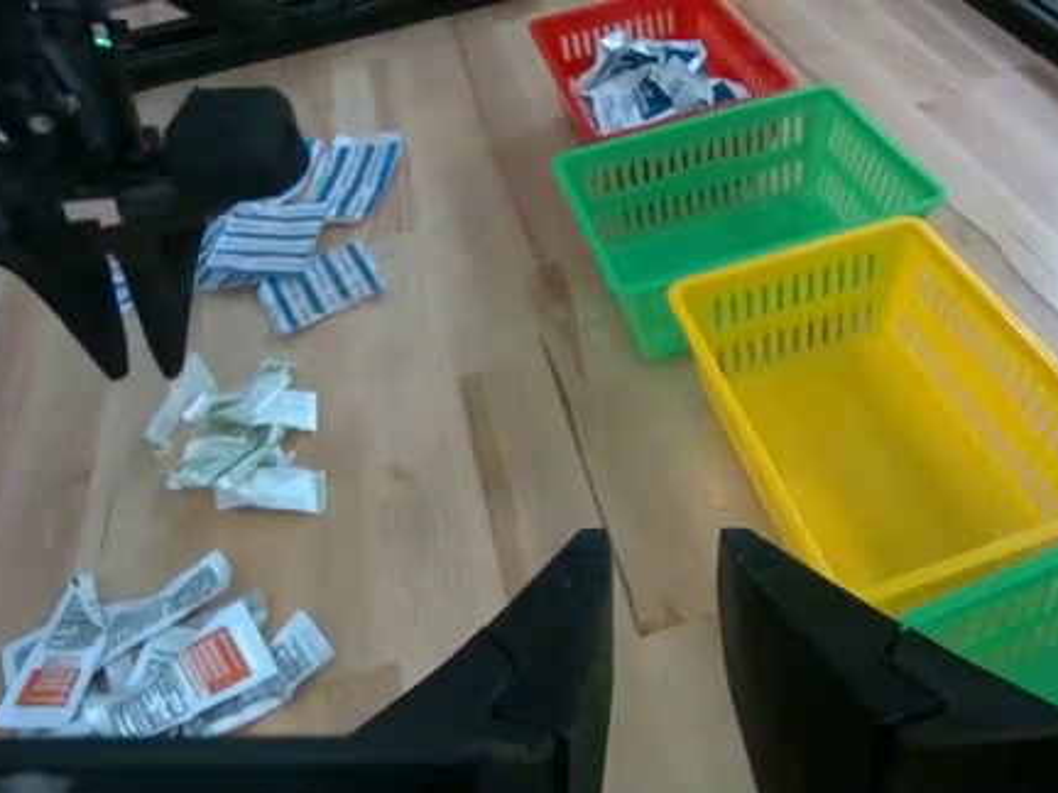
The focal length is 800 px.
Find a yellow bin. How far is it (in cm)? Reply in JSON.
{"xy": [934, 451], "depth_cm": 32.2}
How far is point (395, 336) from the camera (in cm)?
40.7
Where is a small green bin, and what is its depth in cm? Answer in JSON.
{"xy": [721, 187], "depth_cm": 42.2}
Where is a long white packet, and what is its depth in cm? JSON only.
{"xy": [226, 664], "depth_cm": 28.9}
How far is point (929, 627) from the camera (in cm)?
22.5
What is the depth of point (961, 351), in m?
0.316
